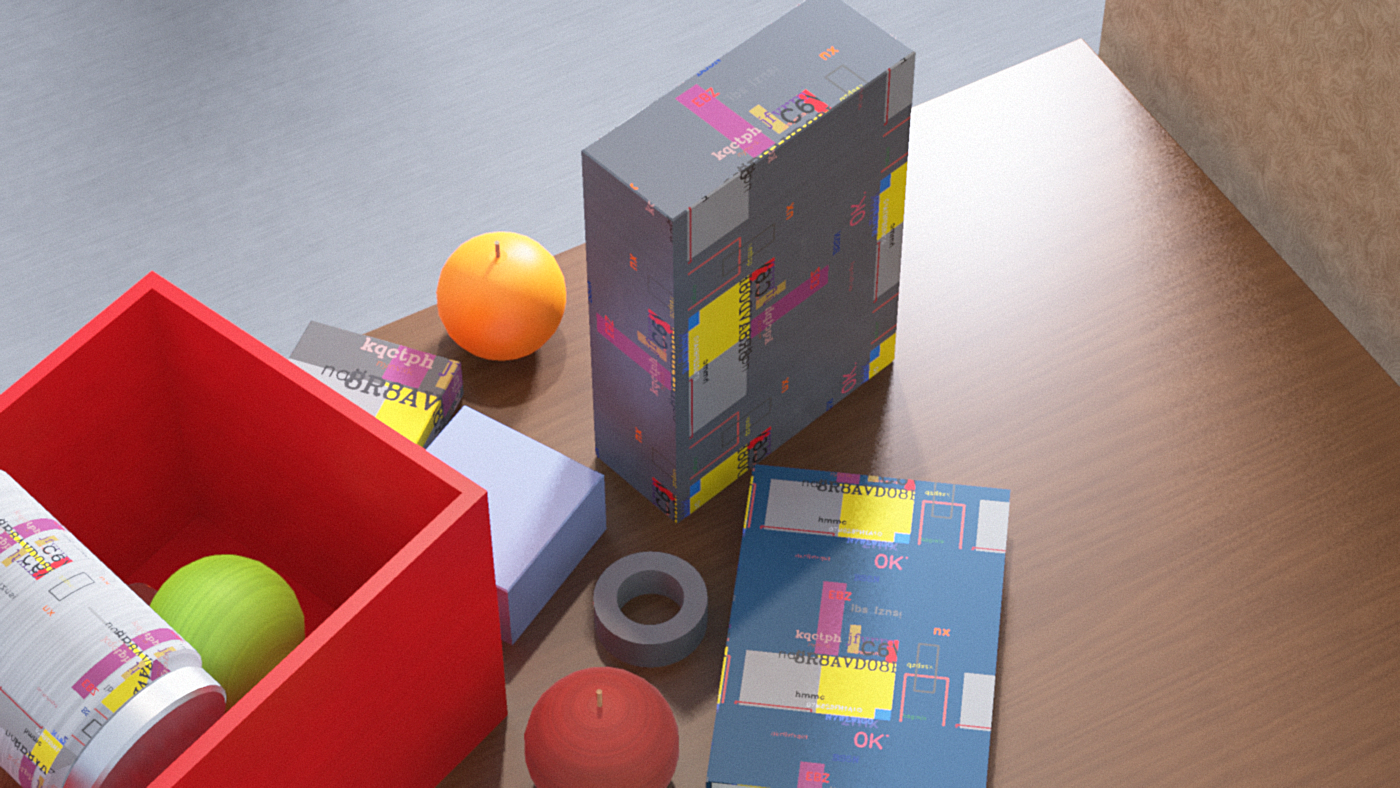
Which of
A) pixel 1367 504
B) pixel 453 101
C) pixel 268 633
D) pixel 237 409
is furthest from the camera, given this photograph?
pixel 453 101

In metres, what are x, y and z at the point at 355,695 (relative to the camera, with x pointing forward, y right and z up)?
(1.318, -0.145, -0.127)

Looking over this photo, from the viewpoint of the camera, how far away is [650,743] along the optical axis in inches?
54.26

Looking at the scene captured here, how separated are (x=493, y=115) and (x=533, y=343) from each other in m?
1.224

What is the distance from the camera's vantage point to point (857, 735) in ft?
4.646

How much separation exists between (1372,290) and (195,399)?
23.82 inches

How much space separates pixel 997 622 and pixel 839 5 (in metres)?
0.295

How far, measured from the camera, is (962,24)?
2.834m

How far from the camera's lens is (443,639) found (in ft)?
4.459

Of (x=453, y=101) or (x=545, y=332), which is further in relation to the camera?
(x=453, y=101)

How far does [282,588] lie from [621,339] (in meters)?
0.213

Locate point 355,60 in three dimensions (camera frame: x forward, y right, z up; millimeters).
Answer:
(2807, -309, 299)

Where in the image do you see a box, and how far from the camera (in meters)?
(746,251), 1.416 meters

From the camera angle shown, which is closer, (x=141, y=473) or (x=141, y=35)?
(x=141, y=473)

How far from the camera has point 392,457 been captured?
1344 mm

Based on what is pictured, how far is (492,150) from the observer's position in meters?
2.736

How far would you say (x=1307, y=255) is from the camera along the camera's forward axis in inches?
65.13

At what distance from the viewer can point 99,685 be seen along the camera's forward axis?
122.6cm
